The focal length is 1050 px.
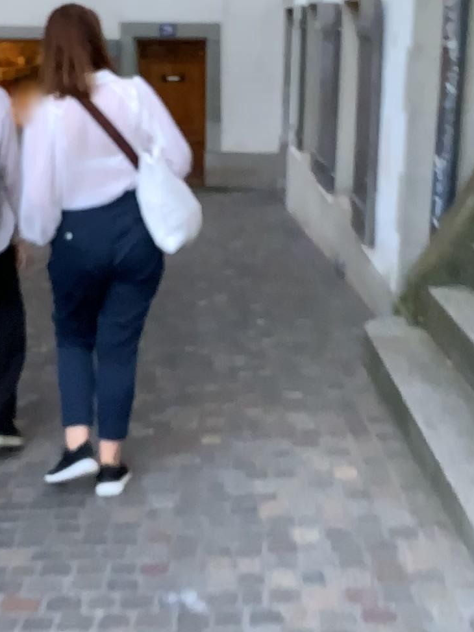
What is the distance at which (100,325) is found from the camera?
11.9ft

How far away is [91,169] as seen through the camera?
340 centimetres

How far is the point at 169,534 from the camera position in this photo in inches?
133

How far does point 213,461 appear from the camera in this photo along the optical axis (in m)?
4.02

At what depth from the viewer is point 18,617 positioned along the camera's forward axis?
2871 millimetres

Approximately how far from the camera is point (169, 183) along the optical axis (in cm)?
341

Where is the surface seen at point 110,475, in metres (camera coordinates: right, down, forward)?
(-0.45, 0.57, 3.74)

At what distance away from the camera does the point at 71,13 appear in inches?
134

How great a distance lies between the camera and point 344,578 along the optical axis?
3.06m

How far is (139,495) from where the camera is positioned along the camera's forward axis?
12.2 ft

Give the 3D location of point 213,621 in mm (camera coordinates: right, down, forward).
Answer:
(-65, 816, 2828)

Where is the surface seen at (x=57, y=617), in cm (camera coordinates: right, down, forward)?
(-49, 82, 287)
